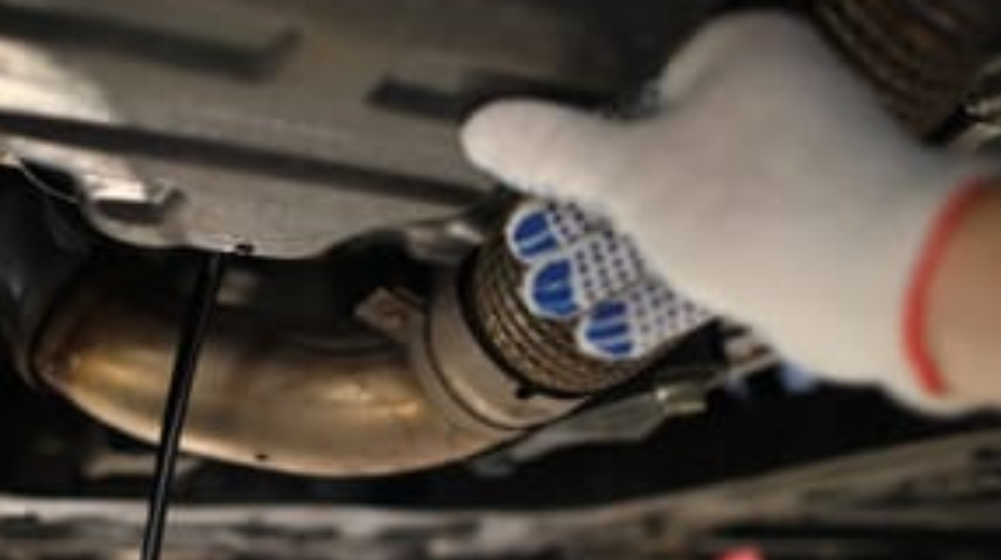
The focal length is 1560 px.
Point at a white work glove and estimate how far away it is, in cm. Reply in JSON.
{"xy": [757, 190], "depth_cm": 54.4}
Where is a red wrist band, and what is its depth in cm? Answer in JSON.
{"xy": [922, 288], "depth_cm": 49.7}
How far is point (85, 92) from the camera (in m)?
0.607
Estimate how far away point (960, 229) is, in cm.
49.3
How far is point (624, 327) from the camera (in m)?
0.706
